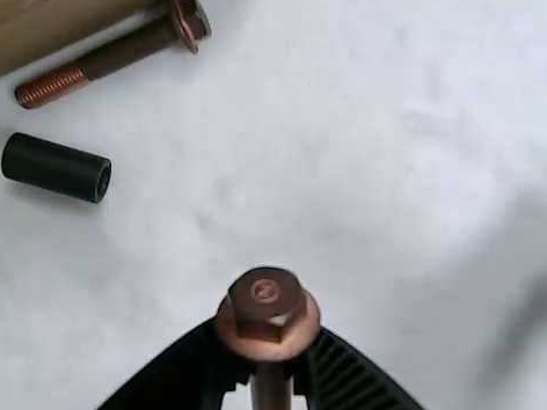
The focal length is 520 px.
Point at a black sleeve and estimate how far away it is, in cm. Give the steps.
Position in the image: (56, 167)
Opposite edges: (49, 191), (62, 145)
Apparent span = sqrt((62 - 49)^2 + (191 - 145)^2) = 48 px
Actual span: about 1.8 cm
Distance = focal length * actual span / apparent span = 520 * 1.8 / 48 = 19.5 cm
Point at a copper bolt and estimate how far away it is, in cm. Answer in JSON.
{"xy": [267, 313], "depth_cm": 11.2}
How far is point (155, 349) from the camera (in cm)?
22.8
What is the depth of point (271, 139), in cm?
20.8
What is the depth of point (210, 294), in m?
0.223
